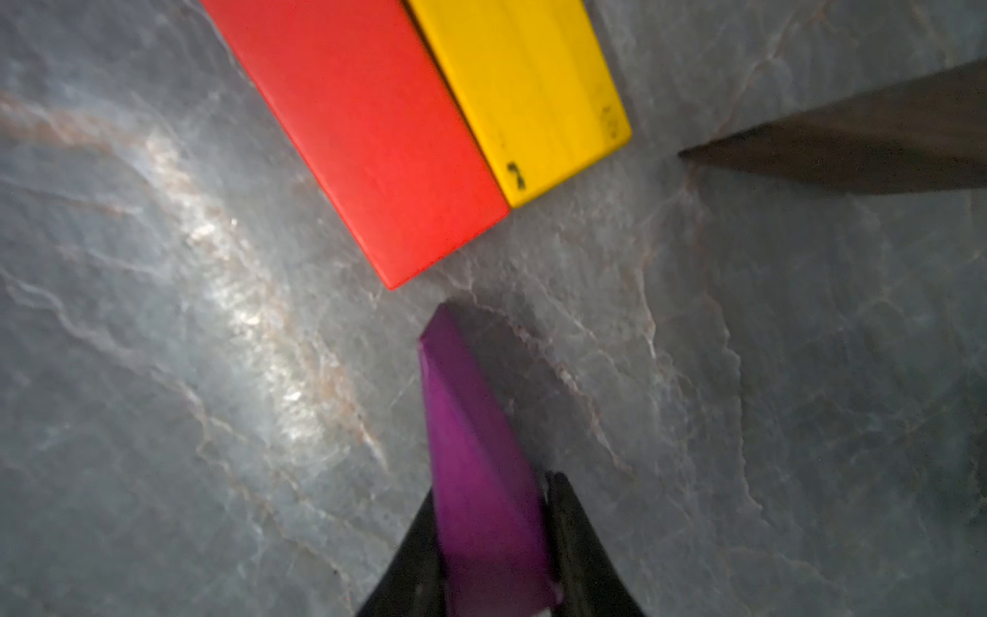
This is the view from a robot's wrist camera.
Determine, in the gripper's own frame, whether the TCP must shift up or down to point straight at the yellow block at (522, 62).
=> Up.
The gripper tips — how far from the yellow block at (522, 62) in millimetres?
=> Roughly 98 millimeters.
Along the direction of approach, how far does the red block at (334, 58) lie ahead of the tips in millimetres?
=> Roughly 10 millimeters.
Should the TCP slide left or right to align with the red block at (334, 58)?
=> Left.
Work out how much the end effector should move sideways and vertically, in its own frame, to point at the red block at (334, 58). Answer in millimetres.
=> 29 millimeters to the left / 96 millimeters up.
